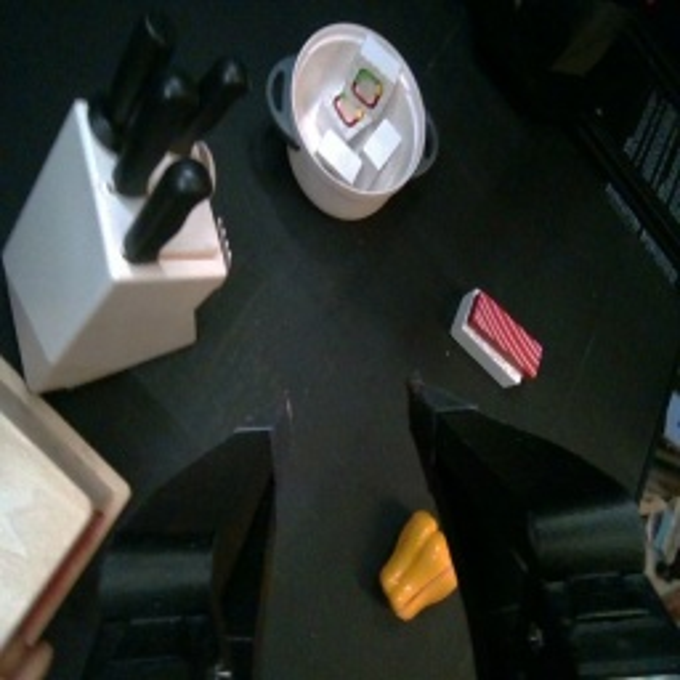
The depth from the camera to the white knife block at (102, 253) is 190mm.
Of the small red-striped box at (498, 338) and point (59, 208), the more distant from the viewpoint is the small red-striped box at (498, 338).
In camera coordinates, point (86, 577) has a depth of 275mm.
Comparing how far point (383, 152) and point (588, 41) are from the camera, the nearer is point (383, 152).
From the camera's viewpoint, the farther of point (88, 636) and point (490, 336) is point (490, 336).
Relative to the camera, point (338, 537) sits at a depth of 330mm.
